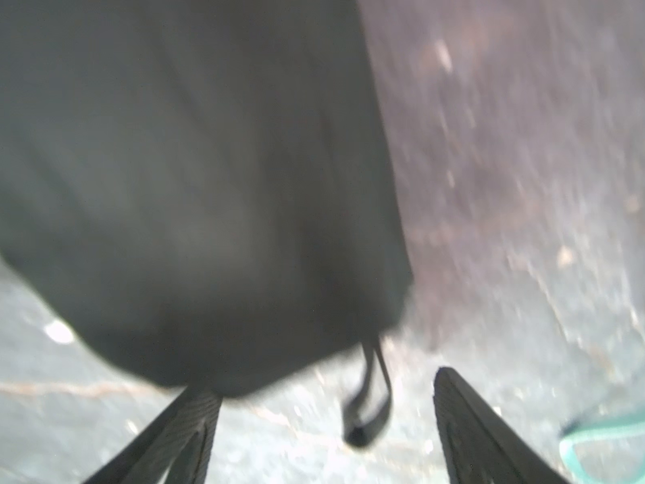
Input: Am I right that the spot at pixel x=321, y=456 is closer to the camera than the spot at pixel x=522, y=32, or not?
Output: no
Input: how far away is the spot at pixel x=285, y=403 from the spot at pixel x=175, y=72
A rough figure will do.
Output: 4 inches
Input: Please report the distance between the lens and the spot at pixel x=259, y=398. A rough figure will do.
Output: 4 inches
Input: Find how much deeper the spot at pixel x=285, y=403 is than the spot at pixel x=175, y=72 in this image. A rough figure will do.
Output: 2 inches
